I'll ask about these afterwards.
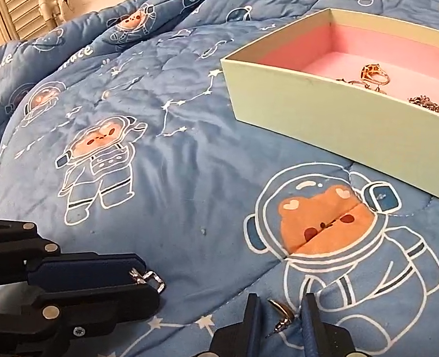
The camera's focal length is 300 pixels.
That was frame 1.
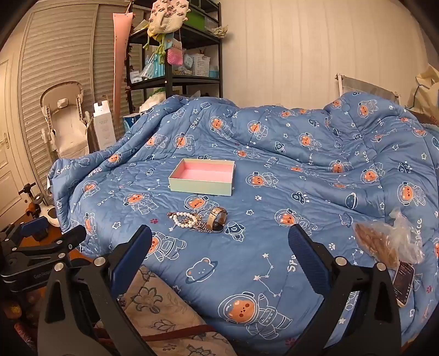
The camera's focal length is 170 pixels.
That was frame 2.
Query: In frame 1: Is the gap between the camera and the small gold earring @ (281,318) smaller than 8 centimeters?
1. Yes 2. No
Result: 2
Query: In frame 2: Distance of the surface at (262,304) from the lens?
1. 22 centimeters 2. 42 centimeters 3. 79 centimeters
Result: 1
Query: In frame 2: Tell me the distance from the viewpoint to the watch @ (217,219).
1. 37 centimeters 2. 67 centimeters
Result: 1
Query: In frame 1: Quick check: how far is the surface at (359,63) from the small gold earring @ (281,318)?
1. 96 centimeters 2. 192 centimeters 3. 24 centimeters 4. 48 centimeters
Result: 3
